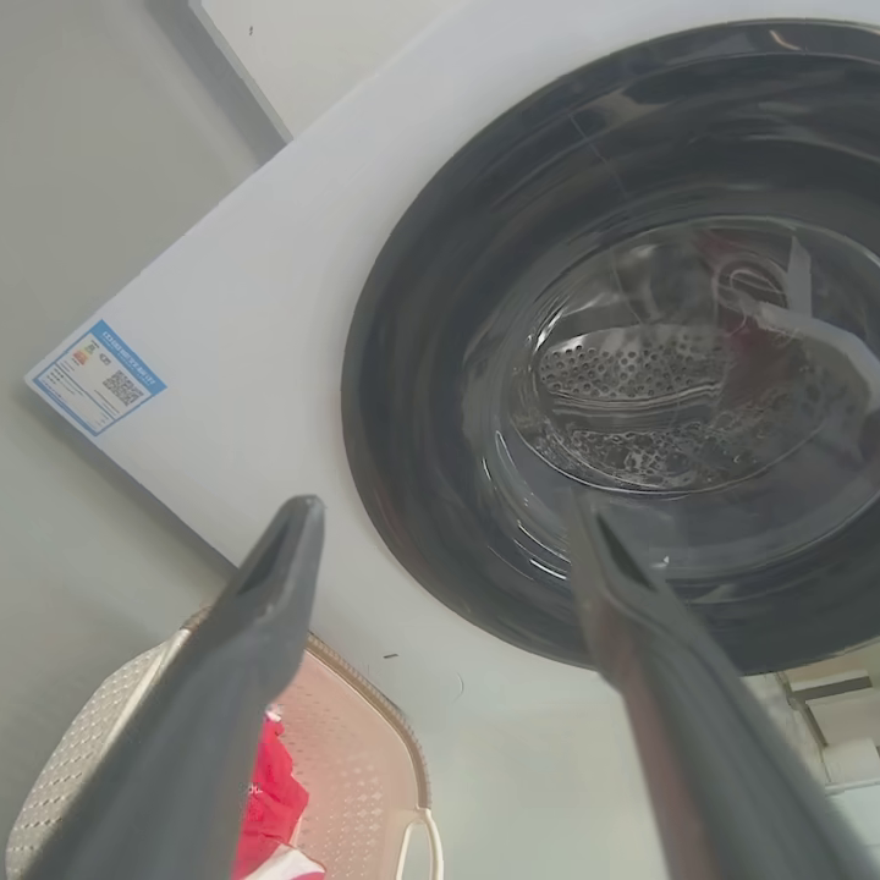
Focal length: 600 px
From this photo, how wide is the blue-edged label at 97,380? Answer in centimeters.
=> That'd be about 6.7 centimeters.
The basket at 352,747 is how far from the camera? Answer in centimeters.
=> It's about 56.8 centimeters away.
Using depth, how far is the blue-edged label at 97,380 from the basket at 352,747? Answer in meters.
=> 0.398 meters or so.
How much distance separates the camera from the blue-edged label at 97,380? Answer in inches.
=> 19.3 inches, roughly.
